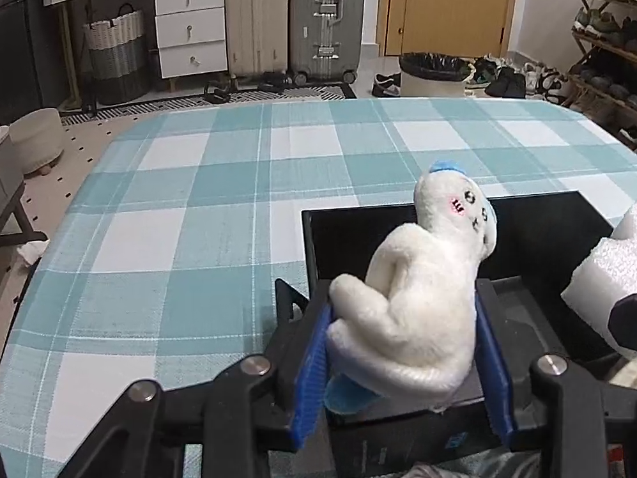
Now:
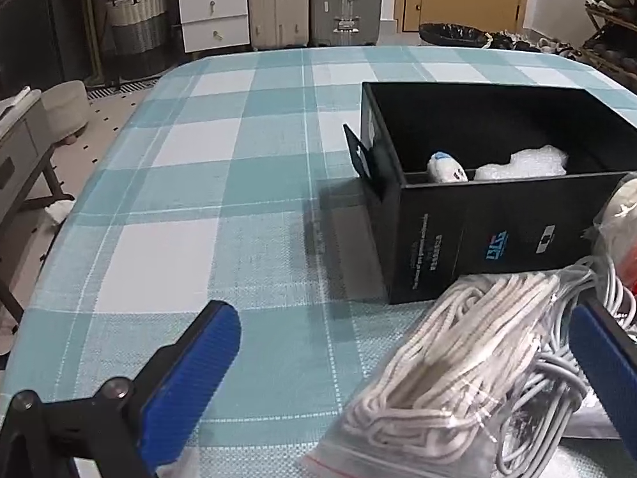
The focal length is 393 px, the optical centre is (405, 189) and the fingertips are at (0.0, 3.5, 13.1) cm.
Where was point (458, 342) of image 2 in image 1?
out of view
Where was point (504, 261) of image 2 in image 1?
[468, 445]
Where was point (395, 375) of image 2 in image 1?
out of view
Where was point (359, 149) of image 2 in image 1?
[295, 306]
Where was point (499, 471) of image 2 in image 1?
out of view
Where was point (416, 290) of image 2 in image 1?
[367, 473]
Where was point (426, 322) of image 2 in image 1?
out of view
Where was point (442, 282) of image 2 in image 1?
[397, 466]
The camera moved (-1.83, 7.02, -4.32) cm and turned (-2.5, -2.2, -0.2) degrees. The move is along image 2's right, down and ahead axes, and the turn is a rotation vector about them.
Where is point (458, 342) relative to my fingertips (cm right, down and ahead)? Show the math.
Match in image 1: out of view, so can't triangulate
Estimated depth ≈ 13.7 cm
Right of the camera ≈ 2.0 cm
Down from the camera ≈ 5.7 cm
Offset = (right, down, depth) − fingertips = (2.0, 5.7, 13.7) − (0.0, 3.5, 13.1) = (2.0, 2.2, 0.6) cm
Between the fingers? no
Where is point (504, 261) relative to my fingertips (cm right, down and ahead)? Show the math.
Match in image 1: (468, 445)
Lens distortion: too large to triangulate
Estimated depth ≈ 19.4 cm
Right of the camera ≈ 5.1 cm
Down from the camera ≈ 3.7 cm
Offset = (right, down, depth) − fingertips = (5.1, 3.7, 19.4) − (0.0, 3.5, 13.1) = (5.1, 0.2, 6.3) cm
Between the fingers? no
